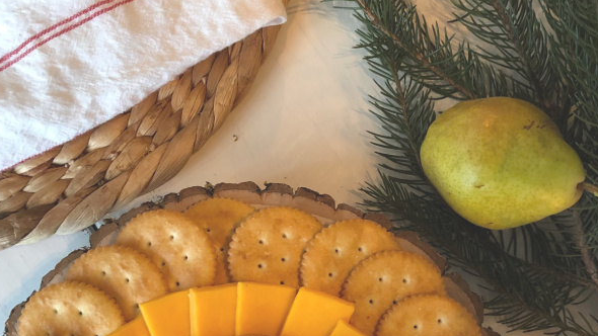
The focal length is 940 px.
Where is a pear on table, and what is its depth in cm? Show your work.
Position in the image: (500, 163)
Edges: (425, 138), (581, 189)
Size in the image = sqrt((581 - 425)**2 + (189 - 138)**2) = 164 px
True size ~ 7.1 cm
Distance from the camera = focal length * true size / size in the image = 940 * 7.1 / 164 = 40.7 cm
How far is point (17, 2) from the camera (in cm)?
39.6
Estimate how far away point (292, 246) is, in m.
0.436
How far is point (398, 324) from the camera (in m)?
0.434
